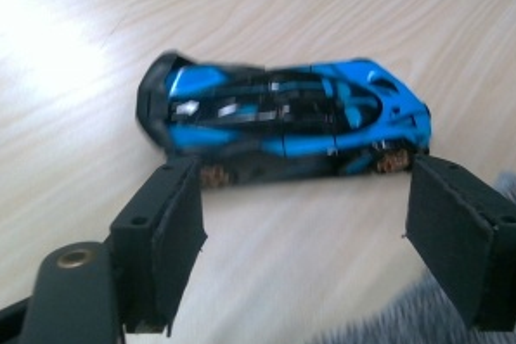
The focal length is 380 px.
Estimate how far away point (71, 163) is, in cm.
18.6
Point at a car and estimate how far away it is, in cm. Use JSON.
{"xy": [319, 120], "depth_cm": 17.8}
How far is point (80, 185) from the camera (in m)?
0.18
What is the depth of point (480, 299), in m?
0.07
